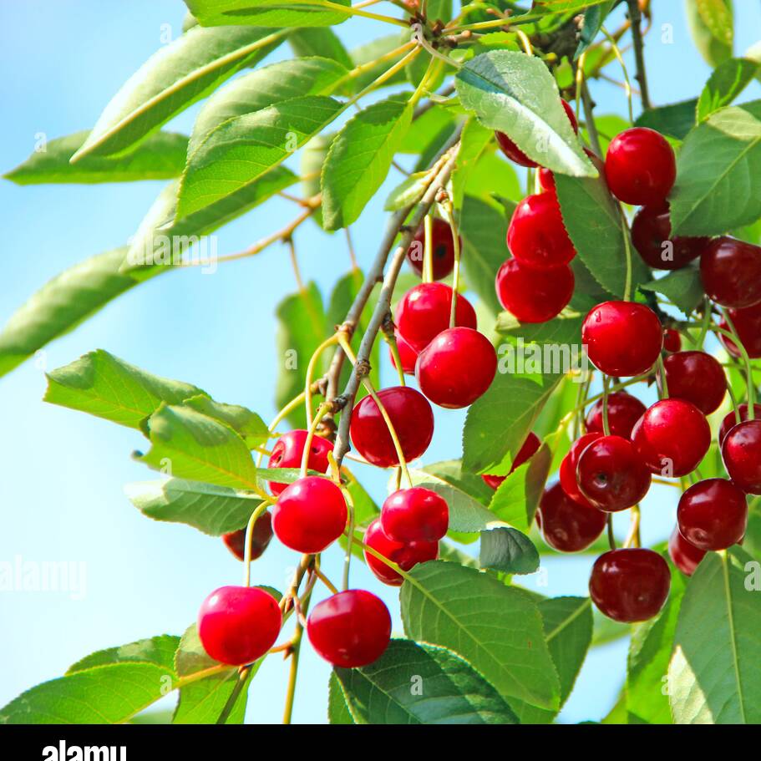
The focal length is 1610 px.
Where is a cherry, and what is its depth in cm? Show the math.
Pixel: (350, 628)
Edge pixels: (307, 632), (391, 624)
Apparent span = sqrt((391 - 307)^2 + (632 - 624)^2) = 84 px
Real span ≈ 2.0 cm
Depth = focal length * real span / apparent span = 1610 * 2.0 / 84 = 38.3 cm
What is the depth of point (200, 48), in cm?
47.4
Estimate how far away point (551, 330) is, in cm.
45.0
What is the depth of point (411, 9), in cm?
42.5
